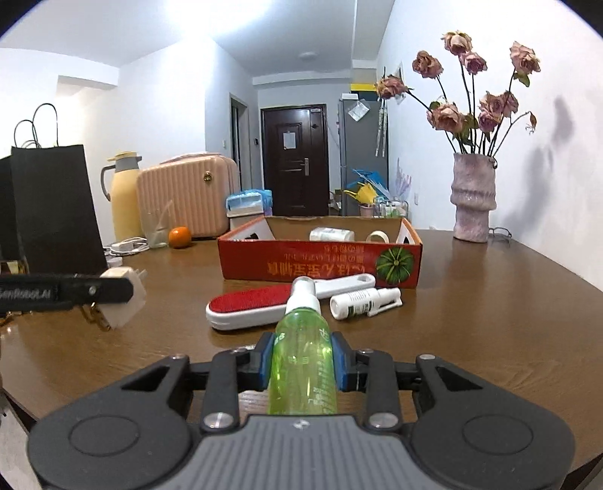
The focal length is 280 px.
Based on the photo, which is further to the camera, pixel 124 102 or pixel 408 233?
pixel 124 102

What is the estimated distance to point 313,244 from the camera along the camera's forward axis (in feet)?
1.357

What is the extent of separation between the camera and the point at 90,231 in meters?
0.529

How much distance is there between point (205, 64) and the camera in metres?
2.357

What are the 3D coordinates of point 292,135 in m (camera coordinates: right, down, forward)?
(-0.183, -2.412, 4.525)

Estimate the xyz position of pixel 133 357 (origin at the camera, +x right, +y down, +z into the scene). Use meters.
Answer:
(-0.190, 0.096, 0.263)

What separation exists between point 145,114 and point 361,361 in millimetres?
3625

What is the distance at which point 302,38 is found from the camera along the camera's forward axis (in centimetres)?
260.9

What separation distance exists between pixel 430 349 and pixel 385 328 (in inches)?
2.47

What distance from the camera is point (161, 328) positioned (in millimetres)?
324

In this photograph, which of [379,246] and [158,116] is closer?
[379,246]

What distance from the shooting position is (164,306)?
383 mm

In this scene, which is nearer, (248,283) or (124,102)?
(248,283)

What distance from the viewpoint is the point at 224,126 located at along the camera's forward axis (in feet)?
10.129

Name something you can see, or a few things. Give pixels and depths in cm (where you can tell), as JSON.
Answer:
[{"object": "pink case", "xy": [189, 196], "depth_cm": 71.9}, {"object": "tape roll", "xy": [378, 236]}, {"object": "red lint brush", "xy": [260, 303], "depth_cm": 32.3}, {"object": "small white spray bottle", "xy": [364, 300], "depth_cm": 33.2}, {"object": "open red cardboard box", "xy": [320, 264], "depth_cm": 42.4}, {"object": "green spray bottle", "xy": [303, 354], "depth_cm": 11.6}]

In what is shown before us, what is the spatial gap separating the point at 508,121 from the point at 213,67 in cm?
322.7

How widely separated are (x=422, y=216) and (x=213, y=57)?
2.958m

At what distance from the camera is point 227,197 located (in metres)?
0.731
